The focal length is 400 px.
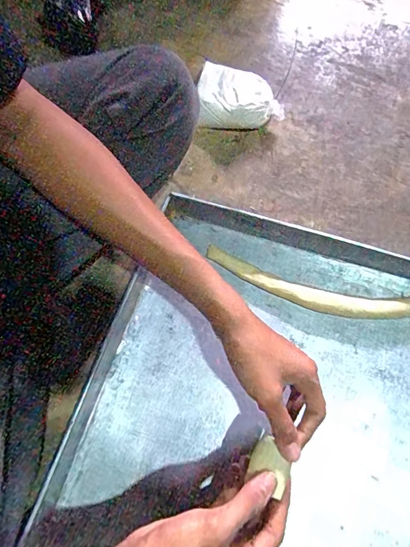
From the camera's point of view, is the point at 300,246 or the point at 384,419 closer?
the point at 384,419

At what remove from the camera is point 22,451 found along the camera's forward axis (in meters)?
0.422

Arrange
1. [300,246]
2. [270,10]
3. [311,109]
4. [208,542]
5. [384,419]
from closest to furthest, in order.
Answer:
[208,542]
[384,419]
[300,246]
[311,109]
[270,10]

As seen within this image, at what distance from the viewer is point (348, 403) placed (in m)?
0.474

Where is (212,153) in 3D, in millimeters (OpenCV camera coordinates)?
(11, -176, 565)

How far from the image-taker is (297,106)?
578mm

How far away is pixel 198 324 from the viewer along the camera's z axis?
1.658 feet

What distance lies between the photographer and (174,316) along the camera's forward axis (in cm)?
50.6

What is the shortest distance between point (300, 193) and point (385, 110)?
0.199 meters

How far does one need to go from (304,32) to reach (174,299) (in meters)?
0.498

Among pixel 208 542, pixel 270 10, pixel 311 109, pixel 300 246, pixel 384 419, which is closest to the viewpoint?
pixel 208 542

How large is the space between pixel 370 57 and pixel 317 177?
9.73 inches

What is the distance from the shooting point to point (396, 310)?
0.475m

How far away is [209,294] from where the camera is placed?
360mm

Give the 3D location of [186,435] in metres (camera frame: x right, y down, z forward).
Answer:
(-0.019, 0.174, 0.471)

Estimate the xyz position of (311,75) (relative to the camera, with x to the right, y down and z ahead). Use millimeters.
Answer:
(170, -318, 597)

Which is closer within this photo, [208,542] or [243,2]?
[208,542]

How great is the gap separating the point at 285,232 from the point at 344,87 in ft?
0.890

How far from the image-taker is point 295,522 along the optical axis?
1.468 feet

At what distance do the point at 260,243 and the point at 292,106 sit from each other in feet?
0.748

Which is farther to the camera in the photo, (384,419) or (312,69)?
(312,69)

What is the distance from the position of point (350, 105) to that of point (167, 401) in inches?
19.33

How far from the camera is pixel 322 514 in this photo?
0.446m
